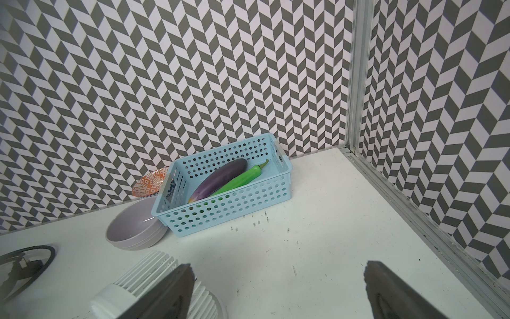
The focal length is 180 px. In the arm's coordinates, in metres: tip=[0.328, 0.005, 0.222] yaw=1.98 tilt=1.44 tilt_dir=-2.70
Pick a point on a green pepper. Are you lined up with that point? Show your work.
Green pepper: pixel (242, 178)
Spot straight below the gripper: below the picture
Offset right in the picture ≈ -0.097 m
Offset up in the picture ≈ 0.321 m
Picture right, in the arm's axes = (cos(yaw), sin(yaw)) = (cos(1.98), sin(1.98)) = (-0.398, 0.917)
Picture up, in the arm's axes = (-sin(yaw), cos(yaw)) = (-0.917, -0.398)
Move = offset right · picture right + offset up · picture up = -0.097 · (-0.398, 0.917) + 0.321 · (-0.917, -0.398) = (-0.256, -0.217) m
Target = tip + move = (0.328, 0.005) + (-0.256, -0.217) = (0.072, -0.212) m
Length of the move = √((-0.256)² + (-0.217)²) = 0.336 m
Lined up (within 0.02 m)? 0.336 ≥ 0.02, so no
